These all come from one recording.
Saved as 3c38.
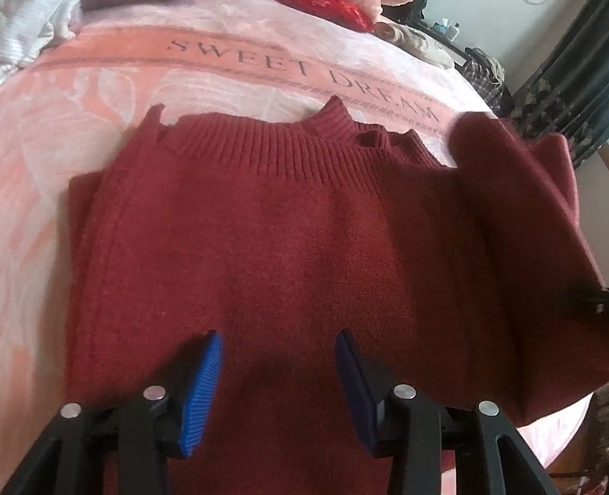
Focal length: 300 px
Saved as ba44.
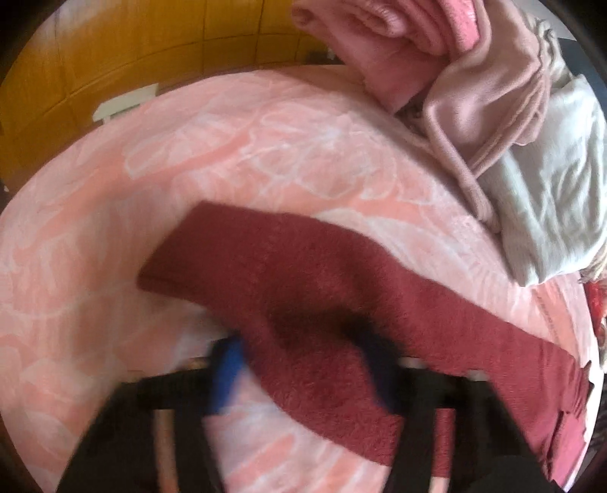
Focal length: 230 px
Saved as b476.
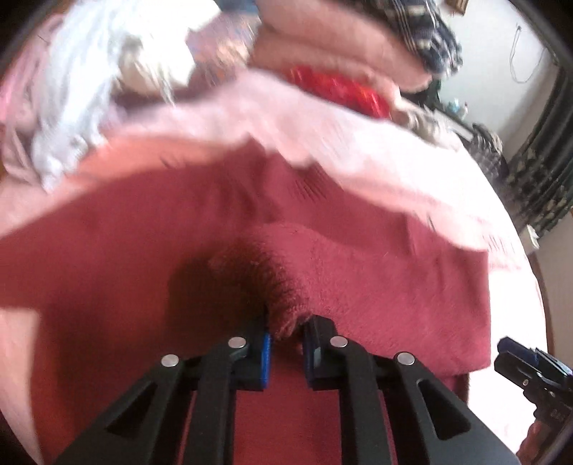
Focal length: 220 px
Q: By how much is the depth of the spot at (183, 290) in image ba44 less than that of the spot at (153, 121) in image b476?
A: 0.202 meters
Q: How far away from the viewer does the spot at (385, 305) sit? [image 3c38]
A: 0.157 meters
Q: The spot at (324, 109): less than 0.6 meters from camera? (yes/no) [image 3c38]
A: yes
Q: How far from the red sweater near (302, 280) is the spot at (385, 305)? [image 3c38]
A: 0.050 meters
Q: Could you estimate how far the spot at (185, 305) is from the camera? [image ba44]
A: 0.100 meters
